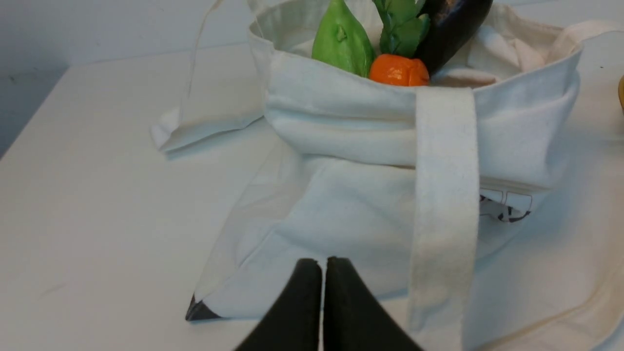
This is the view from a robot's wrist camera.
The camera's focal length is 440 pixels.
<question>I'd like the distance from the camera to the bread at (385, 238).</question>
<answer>I'd need a view that shows the bread, and this one doesn't.</answer>
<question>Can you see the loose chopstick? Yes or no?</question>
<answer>No.</answer>
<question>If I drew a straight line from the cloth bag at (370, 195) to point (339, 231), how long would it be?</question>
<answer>A string stretched from the cloth bag at (370, 195) to point (339, 231) would measure 2.8 centimeters.</answer>
